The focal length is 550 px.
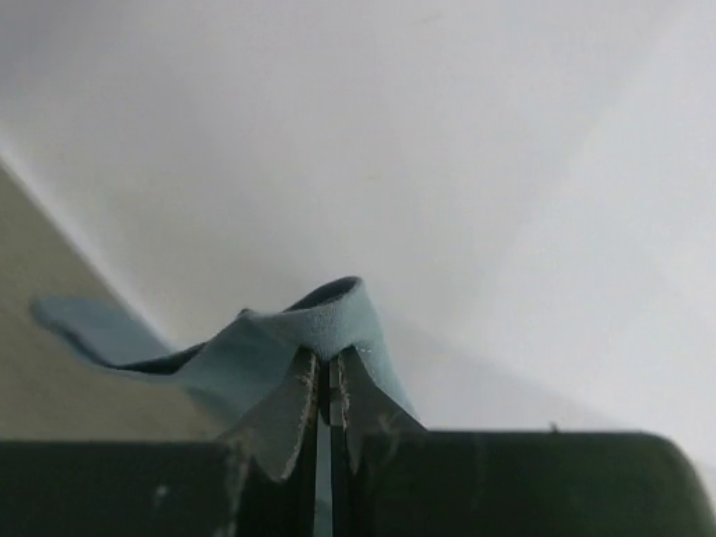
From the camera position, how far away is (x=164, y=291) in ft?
2.27

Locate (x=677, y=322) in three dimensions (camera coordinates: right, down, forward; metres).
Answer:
(0.337, 0.057, 0.581)

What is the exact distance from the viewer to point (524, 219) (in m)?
0.53

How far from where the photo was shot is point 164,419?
2.449ft

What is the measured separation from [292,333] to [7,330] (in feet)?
1.82

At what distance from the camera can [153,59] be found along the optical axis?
48.1 cm

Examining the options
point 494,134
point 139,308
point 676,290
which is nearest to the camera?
point 494,134

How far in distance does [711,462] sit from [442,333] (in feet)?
1.37

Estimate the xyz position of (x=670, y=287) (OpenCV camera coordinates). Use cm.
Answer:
(31.3, 1.9, 55.2)

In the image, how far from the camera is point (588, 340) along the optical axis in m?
0.62

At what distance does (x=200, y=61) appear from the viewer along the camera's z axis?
0.48m

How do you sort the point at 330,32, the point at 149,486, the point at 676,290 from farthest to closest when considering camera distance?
the point at 676,290
the point at 330,32
the point at 149,486

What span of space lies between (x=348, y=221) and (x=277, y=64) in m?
0.17

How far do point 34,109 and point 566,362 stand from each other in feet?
2.12

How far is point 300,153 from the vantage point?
52.4 cm

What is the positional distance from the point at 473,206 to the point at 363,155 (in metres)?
0.12

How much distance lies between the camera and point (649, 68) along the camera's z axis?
41.8 centimetres

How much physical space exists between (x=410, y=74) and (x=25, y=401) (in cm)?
50.9

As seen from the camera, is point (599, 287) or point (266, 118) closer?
point (266, 118)

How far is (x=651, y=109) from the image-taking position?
1.437ft

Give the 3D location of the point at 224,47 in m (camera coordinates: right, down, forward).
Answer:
(-0.114, -0.189, 0.465)

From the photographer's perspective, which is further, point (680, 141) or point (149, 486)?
point (680, 141)
